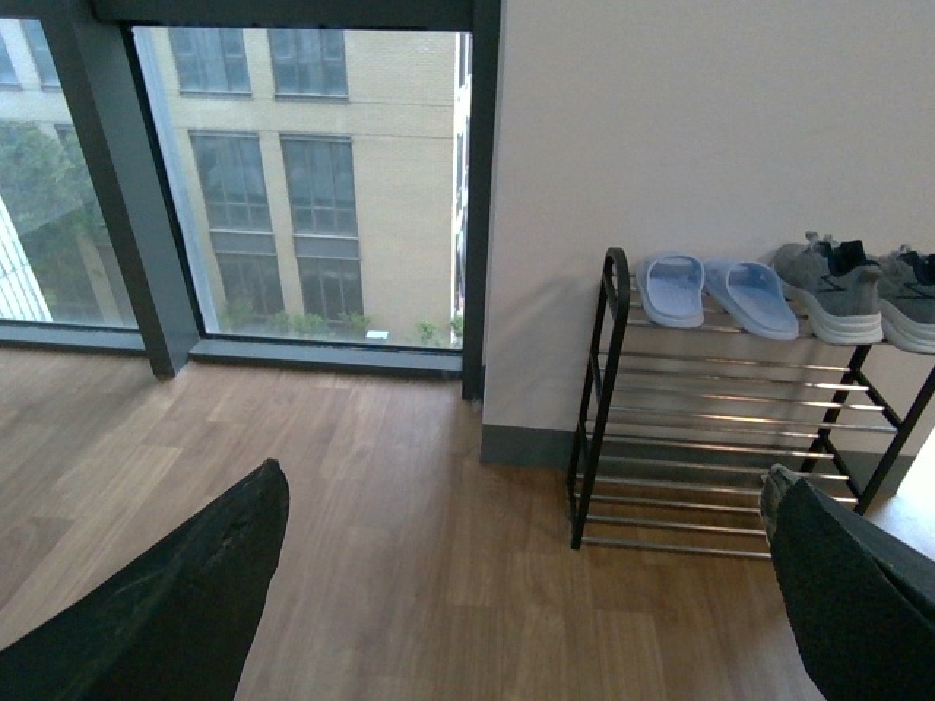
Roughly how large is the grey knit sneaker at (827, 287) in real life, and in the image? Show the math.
Actual size ≈ 14.9 cm
Opposite edges: (826, 236), (829, 342)
Apparent size = √((829 - 826)² + (342 - 236)²) = 106 px
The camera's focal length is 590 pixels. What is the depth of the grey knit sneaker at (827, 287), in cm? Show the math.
Distance from the camera = focal length × actual size / apparent size = 590 × 14.9 / 106 = 82.9 cm
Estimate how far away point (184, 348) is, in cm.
167.4
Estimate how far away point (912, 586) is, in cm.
7.1
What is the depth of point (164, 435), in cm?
134.2
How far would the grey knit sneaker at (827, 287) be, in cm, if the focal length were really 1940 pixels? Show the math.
Distance from the camera = focal length × actual size / apparent size = 1940 × 14.9 / 106 = 272.7 cm
